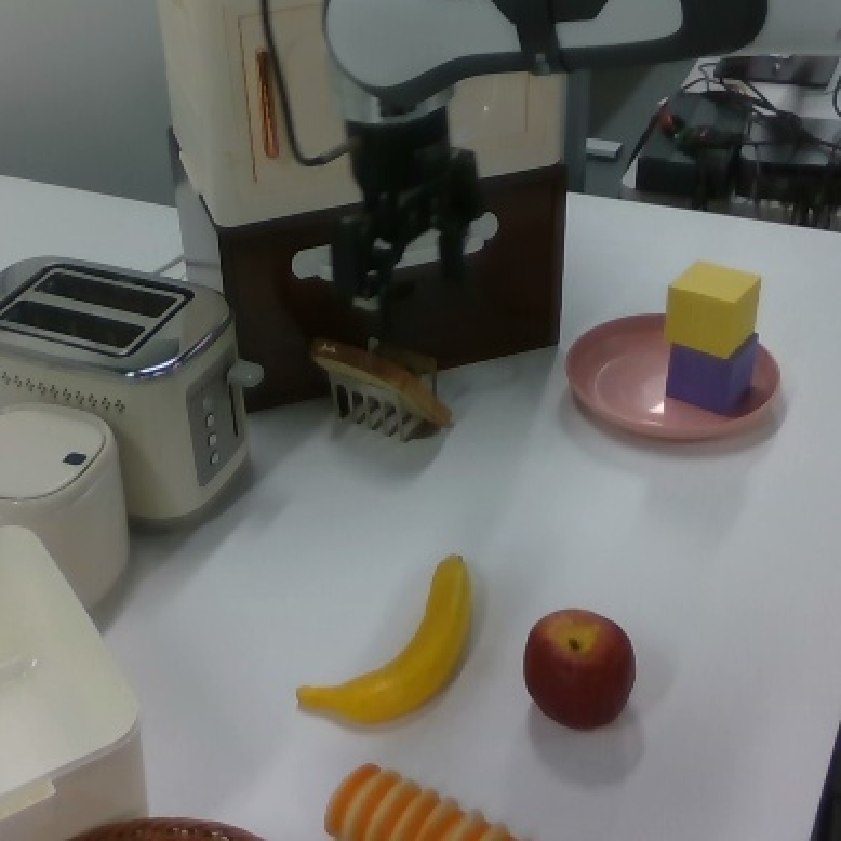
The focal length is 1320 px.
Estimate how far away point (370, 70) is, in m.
0.77
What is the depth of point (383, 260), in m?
0.96
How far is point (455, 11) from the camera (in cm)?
72.1
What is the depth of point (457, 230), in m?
1.01
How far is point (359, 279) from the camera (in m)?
0.94
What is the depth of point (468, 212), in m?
1.02
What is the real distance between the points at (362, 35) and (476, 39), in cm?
6.8
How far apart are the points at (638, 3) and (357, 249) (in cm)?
31.6
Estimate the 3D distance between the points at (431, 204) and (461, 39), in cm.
25.4
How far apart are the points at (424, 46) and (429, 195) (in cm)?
24.1
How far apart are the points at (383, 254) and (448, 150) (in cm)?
8.8
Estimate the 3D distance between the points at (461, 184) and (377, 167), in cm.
11.0
